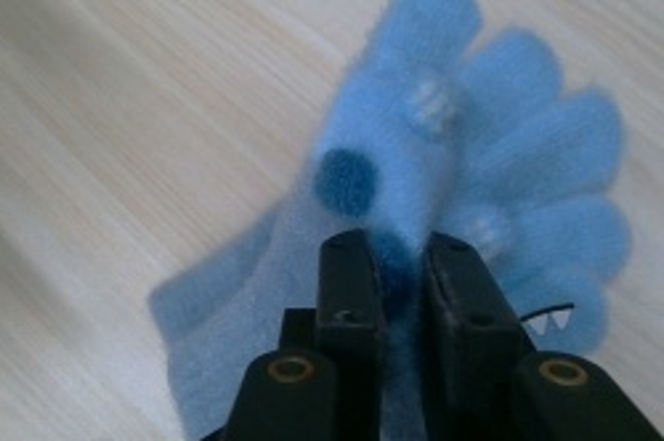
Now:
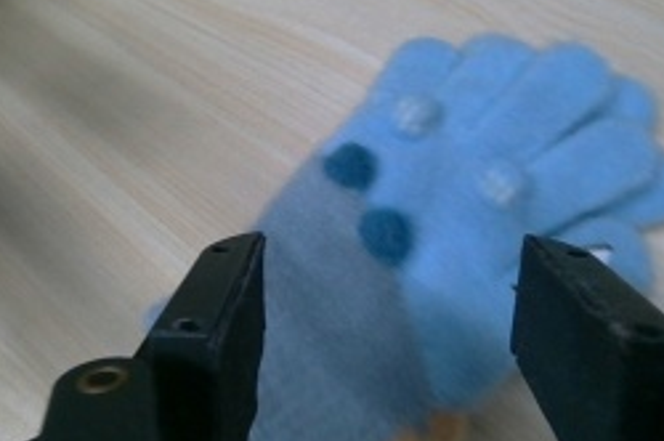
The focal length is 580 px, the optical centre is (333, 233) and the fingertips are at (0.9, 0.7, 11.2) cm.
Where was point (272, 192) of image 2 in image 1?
[242, 191]
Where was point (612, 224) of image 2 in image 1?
[576, 270]
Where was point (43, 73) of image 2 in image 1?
out of view
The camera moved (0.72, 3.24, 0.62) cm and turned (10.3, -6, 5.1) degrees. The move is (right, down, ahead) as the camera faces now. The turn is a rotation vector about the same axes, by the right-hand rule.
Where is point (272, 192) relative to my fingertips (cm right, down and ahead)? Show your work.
Match in image 1: (242, 191)
Lens distortion: small
Without the rotation = (242, 191) rotated by (-10.3, 6, -5.1) degrees = (305, 301)
Disparity in y = 301 - 192 = 109 px
Pixels from centre = 301 - 233 = 68 px
Depth = (focal length * move down - pixels from centre * move ahead) / disparity = (580 * 3.24 - 68 * 0.62) / 109 = (1879.2 - 42.16) / 109 = 1837.04 / 109 = 16.9 cm
Right of the camera = (x - centre x) * depth / focal length = (272 - 333) * 16.9 / 580 = -1.8 cm
Down from the camera = (y - centre y) * depth / focal length = (192 - 233) * 16.9 / 580 = -1.2 cm
From the fingertips = (right, down, depth) - fingertips = (-1.8, -1.2, 16.9) - (0.9, 0.7, 11.2) = (-2.7, -1.9, 5.7) cm
Between the fingers? no
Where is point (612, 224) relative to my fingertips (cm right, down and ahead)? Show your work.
Match in image 1: (576, 270)
Lens distortion: small
Without the rotation = (576, 270) rotated by (-10.3, 6, -5.1) degrees = (666, 355)
Disparity in y = 355 - 224 = 131 px
Pixels from centre = 355 - 233 = 122 px
Depth = (focal length * move down - pixels from centre * move ahead) / disparity = (580 * 3.24 - 122 * 0.62) / 131 = (1879.2 - 75.64) / 131 = 1803.56 / 131 = 13.8 cm
Right of the camera = (x - centre x) * depth / focal length = (612 - 333) * 13.8 / 580 = 6.6 cm
Down from the camera = (y - centre y) * depth / focal length = (224 - 233) * 13.8 / 580 = -0.2 cm
From the fingertips = (right, down, depth) - fingertips = (6.6, -0.2, 13.8) - (0.9, 0.7, 11.2) = (5.7, -0.9, 2.6) cm
Between the fingers? no
